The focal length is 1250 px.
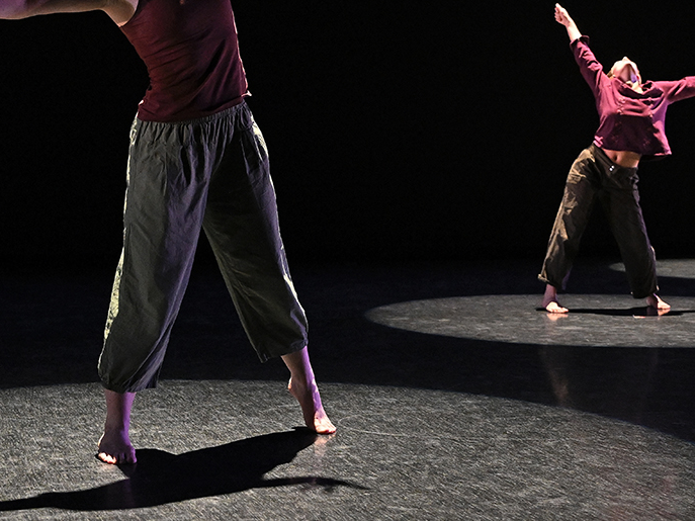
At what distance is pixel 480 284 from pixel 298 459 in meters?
4.51

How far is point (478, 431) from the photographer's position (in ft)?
10.7

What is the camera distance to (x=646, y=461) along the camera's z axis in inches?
116

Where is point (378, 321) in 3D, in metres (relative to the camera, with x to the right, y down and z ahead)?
(0.14, 0.27, 5.63)

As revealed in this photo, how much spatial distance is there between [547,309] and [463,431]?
278cm

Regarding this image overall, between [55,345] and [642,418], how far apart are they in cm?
242

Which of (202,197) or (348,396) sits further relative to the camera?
(348,396)

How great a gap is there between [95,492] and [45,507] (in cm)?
14

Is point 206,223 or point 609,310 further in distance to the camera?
point 609,310

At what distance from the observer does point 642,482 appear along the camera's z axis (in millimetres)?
2761

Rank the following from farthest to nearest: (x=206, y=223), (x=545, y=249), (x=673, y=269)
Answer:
(x=545, y=249) > (x=673, y=269) > (x=206, y=223)

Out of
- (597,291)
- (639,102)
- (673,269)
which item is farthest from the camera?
(673,269)

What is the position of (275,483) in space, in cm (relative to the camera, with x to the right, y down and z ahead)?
(-16, 48, 272)

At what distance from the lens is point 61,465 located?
290cm

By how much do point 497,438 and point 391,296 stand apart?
3.51m

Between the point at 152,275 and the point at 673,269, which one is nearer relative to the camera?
the point at 152,275

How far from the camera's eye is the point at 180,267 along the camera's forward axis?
9.79 ft

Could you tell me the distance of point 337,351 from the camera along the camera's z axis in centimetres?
475

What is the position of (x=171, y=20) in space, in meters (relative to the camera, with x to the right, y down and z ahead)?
(-0.42, -0.57, 2.91)

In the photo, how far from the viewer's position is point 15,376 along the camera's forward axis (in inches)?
163

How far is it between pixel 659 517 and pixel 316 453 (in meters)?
0.86

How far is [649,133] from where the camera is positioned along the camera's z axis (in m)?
5.79

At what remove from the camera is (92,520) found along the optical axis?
244cm
